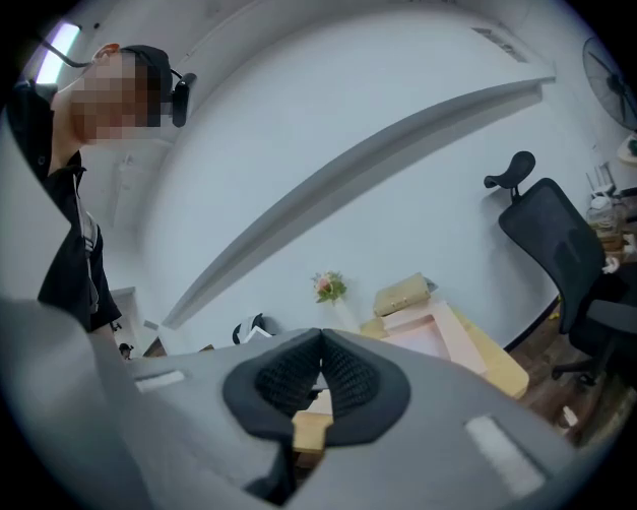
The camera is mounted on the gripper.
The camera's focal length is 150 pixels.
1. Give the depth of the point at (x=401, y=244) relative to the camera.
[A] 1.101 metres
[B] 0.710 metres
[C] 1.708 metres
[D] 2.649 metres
[B] 0.710 metres
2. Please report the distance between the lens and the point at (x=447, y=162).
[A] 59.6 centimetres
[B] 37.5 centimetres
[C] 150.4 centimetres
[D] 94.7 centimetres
[A] 59.6 centimetres
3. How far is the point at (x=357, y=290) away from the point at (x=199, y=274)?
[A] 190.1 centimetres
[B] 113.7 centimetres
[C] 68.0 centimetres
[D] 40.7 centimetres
[B] 113.7 centimetres
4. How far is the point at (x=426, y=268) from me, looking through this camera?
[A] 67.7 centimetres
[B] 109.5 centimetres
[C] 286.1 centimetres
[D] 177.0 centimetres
[A] 67.7 centimetres
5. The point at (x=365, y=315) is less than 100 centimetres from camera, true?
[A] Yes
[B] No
[A] Yes
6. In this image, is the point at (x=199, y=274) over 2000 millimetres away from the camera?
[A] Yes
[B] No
[B] No
